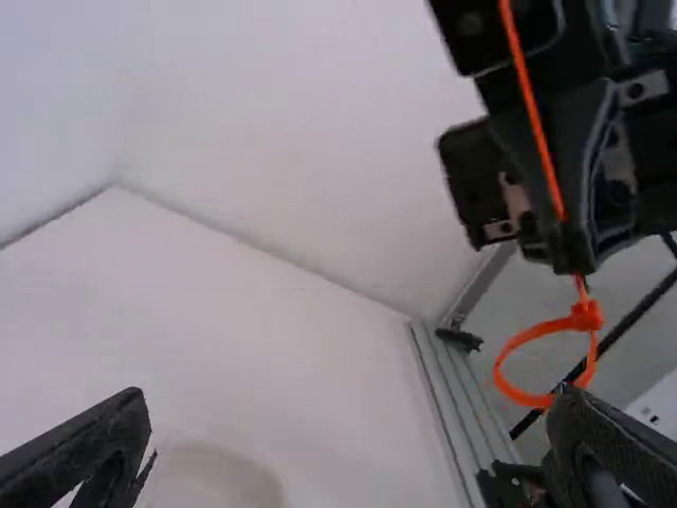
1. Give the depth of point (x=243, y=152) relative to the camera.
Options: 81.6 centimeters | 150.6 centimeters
81.6 centimeters
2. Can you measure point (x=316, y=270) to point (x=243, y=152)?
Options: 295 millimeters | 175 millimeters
295 millimeters
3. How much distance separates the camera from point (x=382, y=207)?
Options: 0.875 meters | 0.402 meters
0.875 meters
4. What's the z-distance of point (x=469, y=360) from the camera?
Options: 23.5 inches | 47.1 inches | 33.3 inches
33.3 inches
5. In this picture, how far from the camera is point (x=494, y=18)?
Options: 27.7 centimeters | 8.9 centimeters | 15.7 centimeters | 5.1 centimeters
15.7 centimeters
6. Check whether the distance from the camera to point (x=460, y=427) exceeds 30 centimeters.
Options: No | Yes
Yes
